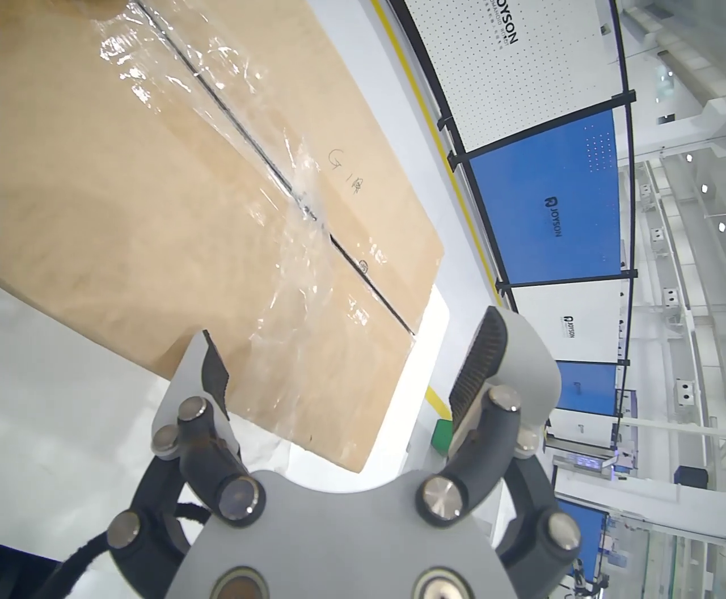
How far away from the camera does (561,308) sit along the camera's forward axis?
2768 millimetres

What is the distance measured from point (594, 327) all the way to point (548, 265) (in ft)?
2.994

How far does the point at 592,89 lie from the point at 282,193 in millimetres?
2339

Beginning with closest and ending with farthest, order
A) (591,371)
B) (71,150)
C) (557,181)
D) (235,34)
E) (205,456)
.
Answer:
(205,456)
(71,150)
(235,34)
(557,181)
(591,371)

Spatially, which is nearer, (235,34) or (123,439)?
(235,34)

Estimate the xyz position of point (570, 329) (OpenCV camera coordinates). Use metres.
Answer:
(2.316, 0.366, 2.899)

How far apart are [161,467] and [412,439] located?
5.809 ft

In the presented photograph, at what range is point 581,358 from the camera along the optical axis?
10.247 feet

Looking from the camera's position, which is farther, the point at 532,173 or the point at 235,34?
the point at 532,173

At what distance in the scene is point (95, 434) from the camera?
206mm

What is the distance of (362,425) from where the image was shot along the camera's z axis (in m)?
0.200

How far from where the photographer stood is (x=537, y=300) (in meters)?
2.848

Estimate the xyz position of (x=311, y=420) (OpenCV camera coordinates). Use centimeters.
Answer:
(-2.9, 7.6, 16.7)

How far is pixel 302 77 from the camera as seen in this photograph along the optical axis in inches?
6.95

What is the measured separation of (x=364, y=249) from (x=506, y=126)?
2304 millimetres

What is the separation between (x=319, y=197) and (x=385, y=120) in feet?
5.725

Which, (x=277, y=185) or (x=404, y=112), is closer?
(x=277, y=185)

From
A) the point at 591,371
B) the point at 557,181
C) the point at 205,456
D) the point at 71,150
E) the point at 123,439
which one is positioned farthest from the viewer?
the point at 591,371

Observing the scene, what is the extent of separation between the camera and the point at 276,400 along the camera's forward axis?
0.495 feet

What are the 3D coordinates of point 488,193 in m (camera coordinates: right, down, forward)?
(1.120, -0.875, 2.300)

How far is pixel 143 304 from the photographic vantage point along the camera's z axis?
0.109 m

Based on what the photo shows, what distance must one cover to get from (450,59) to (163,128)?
7.651 ft

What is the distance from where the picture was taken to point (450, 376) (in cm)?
199.4
